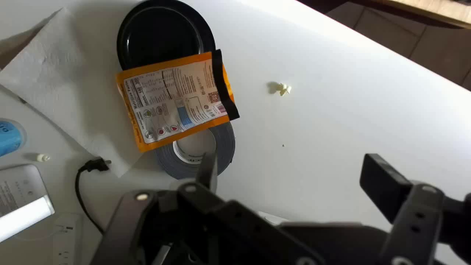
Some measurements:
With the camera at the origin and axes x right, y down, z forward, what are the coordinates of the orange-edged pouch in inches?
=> (-4.0, -2.7, 17.6)
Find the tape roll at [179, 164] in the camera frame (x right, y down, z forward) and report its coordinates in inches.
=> (-4.4, 2.3, 20.3)
